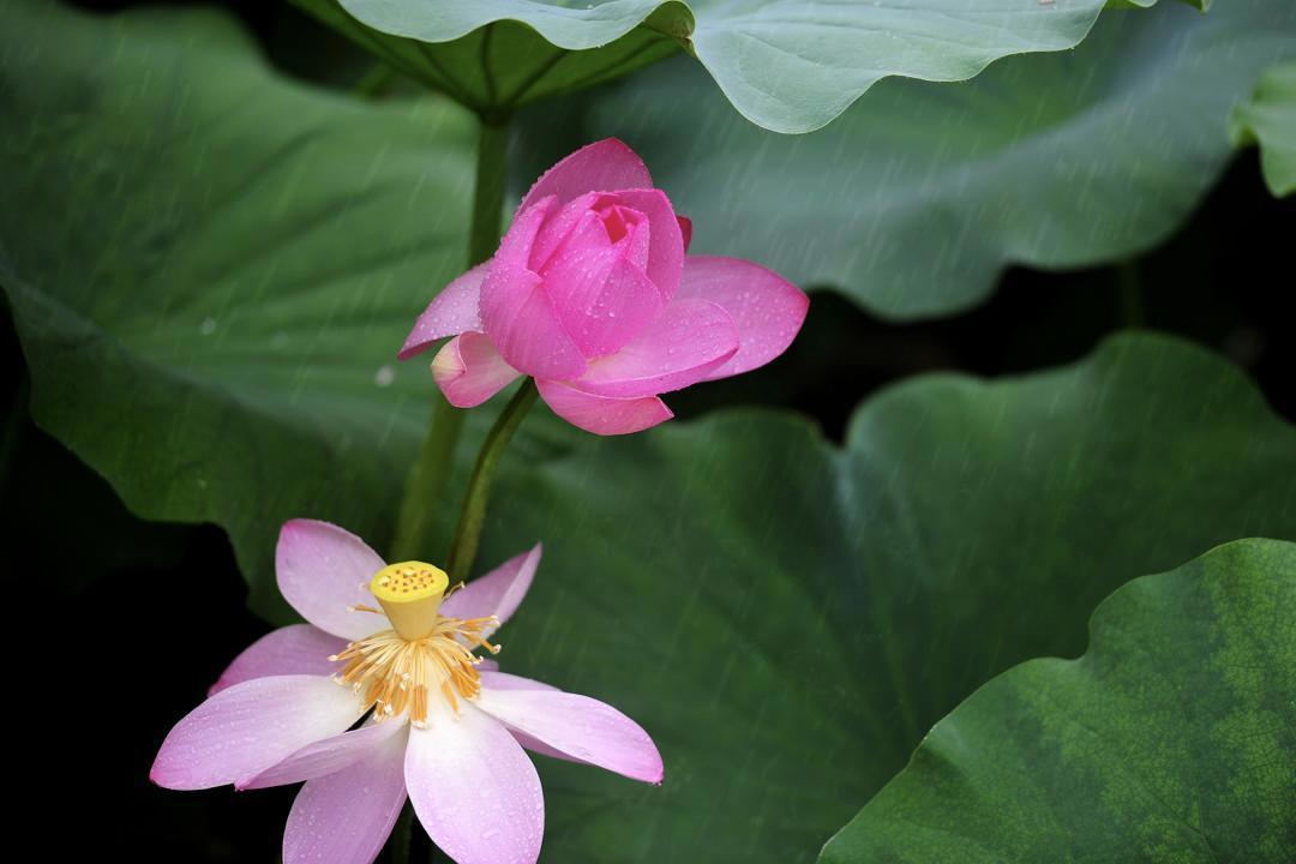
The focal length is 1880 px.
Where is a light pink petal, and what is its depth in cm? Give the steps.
Pixel: (253, 730)
Opposite edges: (149, 771), (354, 694)
Size in the image = sqrt((354 - 149)**2 + (771 - 694)**2) = 219 px
True size ~ 8.9 cm
Distance from the camera = focal length * true size / size in the image = 1880 * 8.9 / 219 = 76.4 cm
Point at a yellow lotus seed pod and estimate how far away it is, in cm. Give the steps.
Pixel: (409, 597)
Opposite edges: (401, 563), (423, 636)
Size in the image = sqrt((423 - 401)**2 + (636 - 563)**2) = 76 px
True size ~ 3.2 cm
Distance from the camera = focal length * true size / size in the image = 1880 * 3.2 / 76 = 79.2 cm
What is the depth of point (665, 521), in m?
1.115
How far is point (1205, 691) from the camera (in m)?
0.839
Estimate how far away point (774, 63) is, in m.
0.875
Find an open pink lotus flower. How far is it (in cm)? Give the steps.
Pixel: (603, 303)
Opposite edges: (420, 318), (801, 294)
Size in the image = sqrt((801 - 420)**2 + (318 - 294)**2) = 382 px
True size ~ 16.0 cm
Distance from the camera = focal length * true size / size in the image = 1880 * 16.0 / 382 = 78.7 cm
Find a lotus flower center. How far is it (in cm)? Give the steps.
Pixel: (415, 647)
Opposite edges: (395, 715), (436, 568)
Size in the image = sqrt((436 - 395)**2 + (715 - 568)**2) = 153 px
True size ~ 6.4 cm
Distance from the camera = focal length * true size / size in the image = 1880 * 6.4 / 153 = 78.6 cm
